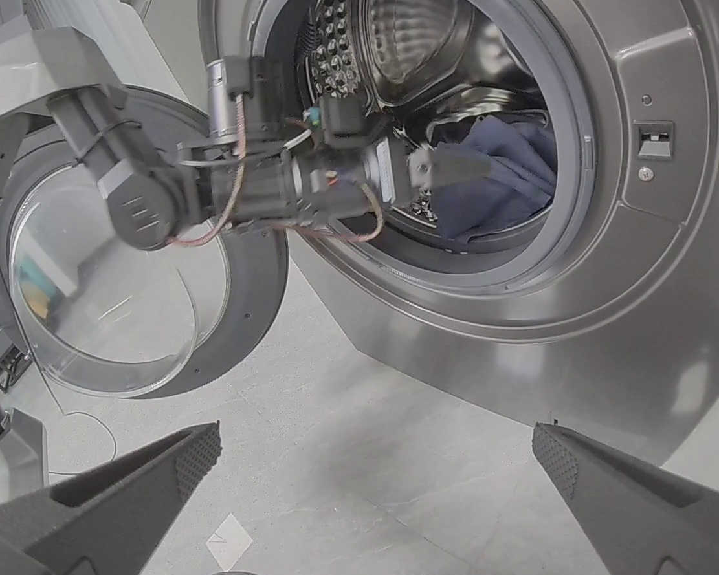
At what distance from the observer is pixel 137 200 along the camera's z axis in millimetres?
200

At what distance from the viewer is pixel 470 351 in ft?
1.359

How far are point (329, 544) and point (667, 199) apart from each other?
0.629 metres

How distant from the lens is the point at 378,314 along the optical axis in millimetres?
512

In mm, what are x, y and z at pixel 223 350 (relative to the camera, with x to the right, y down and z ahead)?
(-208, 98, 495)

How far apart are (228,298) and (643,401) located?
0.507 m

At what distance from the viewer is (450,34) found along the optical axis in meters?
0.388

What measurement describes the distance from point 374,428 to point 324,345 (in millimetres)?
276

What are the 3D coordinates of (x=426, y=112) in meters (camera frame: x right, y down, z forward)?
(0.116, -0.301, 0.524)

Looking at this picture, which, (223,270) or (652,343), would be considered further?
(223,270)

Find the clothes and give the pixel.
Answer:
(503, 163)

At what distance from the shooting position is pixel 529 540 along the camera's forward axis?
1.233 ft

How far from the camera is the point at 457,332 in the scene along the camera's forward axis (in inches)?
15.57

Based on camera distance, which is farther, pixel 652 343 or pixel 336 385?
pixel 336 385

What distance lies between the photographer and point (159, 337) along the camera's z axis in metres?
0.444

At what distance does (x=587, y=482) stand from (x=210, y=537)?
767 mm

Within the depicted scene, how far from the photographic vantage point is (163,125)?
315 millimetres

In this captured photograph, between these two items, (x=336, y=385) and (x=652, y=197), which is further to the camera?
(x=336, y=385)
